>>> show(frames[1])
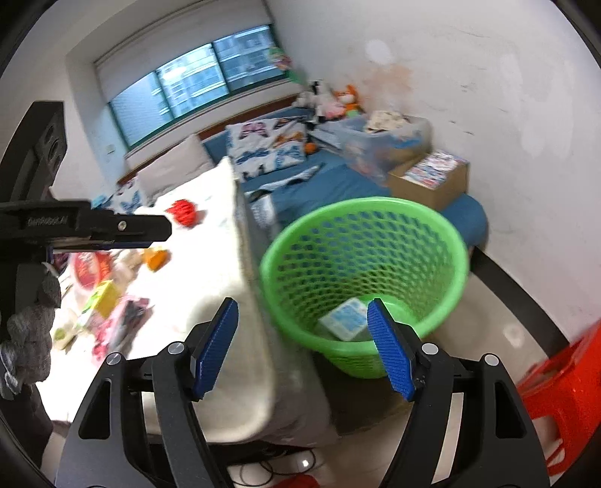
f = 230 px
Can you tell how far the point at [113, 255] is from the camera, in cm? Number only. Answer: 33.4
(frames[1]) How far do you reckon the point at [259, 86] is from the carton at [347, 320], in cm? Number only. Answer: 249.3
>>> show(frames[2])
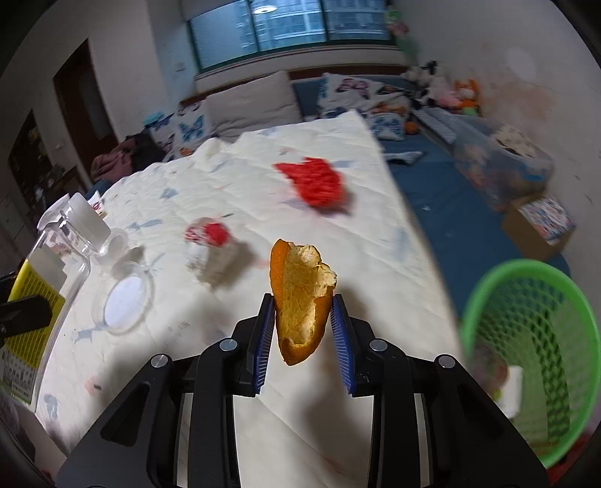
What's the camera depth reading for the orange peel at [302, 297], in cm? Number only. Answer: 11.6
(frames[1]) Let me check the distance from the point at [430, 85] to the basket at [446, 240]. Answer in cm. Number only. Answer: 78.8
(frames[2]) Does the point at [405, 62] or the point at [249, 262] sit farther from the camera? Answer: point at [405, 62]
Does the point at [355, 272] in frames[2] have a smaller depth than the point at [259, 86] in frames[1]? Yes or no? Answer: yes
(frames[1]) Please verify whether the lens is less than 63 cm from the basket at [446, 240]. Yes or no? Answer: yes
